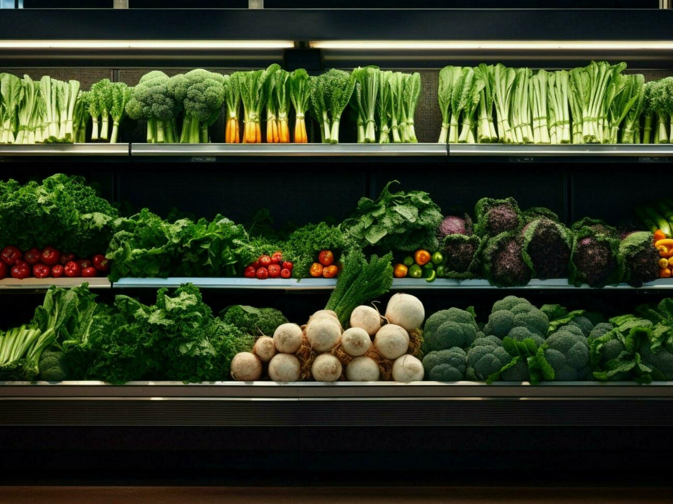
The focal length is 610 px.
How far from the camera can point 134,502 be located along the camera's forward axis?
3.50m

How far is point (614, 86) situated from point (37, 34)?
3.88m

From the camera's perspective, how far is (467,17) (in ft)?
13.3

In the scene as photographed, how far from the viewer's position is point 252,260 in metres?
3.98

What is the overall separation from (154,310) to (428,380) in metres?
1.74

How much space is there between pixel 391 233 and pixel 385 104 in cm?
94

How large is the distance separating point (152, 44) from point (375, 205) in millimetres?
1849

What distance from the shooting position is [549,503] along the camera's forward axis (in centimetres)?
361

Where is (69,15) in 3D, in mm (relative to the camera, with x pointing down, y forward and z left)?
(-1541, 3898, 1741)

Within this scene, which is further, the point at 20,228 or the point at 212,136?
the point at 212,136

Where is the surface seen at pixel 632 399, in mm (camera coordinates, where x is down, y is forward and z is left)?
(876, 3721, -1745)

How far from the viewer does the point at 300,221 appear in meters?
4.70

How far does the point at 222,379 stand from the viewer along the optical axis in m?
3.80

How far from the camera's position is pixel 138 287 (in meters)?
3.89

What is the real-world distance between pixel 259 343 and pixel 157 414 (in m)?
0.73

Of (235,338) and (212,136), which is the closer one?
(235,338)

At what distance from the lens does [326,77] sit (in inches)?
166

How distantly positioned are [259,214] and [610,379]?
8.32ft

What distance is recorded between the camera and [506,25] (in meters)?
4.07

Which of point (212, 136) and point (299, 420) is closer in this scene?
point (299, 420)

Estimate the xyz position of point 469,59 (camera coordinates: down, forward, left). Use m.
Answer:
(-1.44, 4.65, -1.00)
